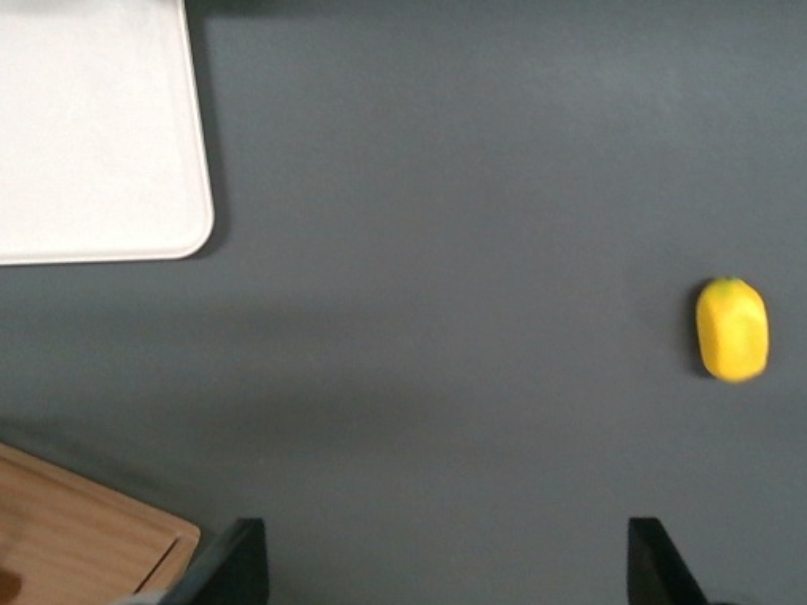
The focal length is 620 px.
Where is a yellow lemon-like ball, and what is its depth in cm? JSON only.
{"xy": [732, 330], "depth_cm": 44.9}
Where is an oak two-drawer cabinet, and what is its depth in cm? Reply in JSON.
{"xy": [58, 534], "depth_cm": 44.8}
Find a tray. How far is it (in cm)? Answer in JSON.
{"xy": [74, 128], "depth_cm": 43.6}
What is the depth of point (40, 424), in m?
0.50
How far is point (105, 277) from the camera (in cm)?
46.7
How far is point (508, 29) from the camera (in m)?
0.43
